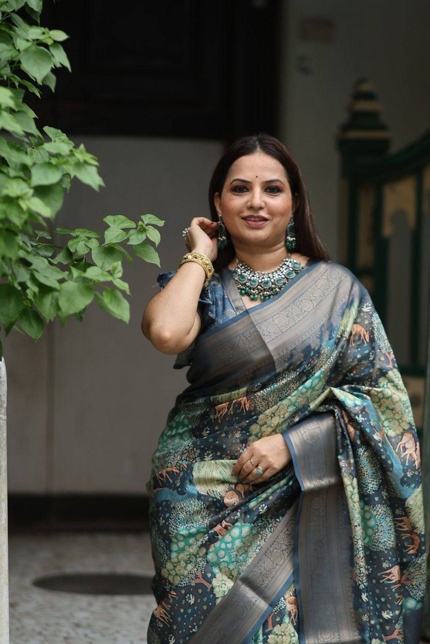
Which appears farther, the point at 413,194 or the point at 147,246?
the point at 413,194

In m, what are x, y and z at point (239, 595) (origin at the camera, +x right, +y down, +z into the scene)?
(0.06, 0.64, 5.03)

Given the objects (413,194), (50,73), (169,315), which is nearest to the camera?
(50,73)

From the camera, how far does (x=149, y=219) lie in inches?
171

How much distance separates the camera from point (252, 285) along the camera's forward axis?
209 inches

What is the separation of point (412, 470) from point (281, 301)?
53 centimetres

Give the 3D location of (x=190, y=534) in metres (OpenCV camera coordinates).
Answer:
(-0.06, 0.51, 5.12)

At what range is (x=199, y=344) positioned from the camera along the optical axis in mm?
5188

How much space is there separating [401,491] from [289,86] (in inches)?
167

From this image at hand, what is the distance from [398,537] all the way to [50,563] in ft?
11.9

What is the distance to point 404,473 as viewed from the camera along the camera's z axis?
5.27 metres

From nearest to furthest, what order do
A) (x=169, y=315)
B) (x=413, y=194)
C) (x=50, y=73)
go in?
(x=50, y=73), (x=169, y=315), (x=413, y=194)

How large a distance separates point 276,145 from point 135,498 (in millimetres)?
4729

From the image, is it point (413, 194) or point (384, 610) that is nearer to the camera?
point (384, 610)

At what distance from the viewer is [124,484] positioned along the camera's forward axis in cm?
980

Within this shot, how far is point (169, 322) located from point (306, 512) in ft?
1.91

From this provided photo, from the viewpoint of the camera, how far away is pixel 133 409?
979 cm

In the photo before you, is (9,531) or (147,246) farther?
(9,531)

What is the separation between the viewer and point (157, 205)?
965 cm

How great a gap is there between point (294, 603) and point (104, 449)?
4702 mm

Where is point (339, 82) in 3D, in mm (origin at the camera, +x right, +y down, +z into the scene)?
(537, -1037, 9298)

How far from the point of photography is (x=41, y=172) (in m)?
3.78

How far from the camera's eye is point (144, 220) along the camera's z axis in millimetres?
4343
